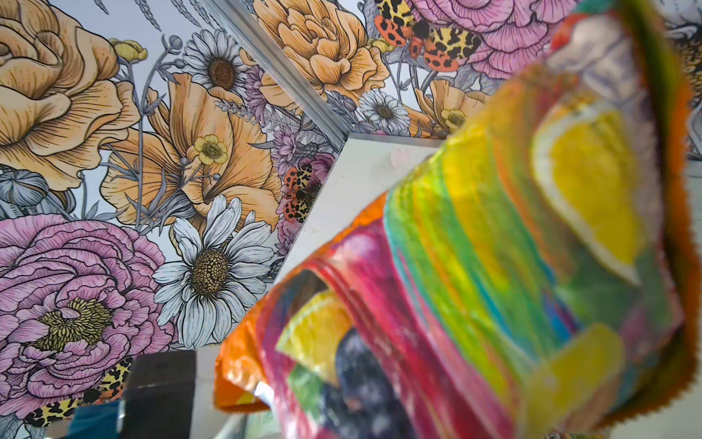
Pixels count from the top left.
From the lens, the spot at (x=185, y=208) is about 0.580 metres away.
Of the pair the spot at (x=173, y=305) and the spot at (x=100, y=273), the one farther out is the spot at (x=173, y=305).
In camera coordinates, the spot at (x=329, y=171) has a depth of 0.811 metres.
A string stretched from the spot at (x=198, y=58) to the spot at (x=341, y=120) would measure 0.343 metres.
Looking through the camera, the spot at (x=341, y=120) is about 0.757 metres away.
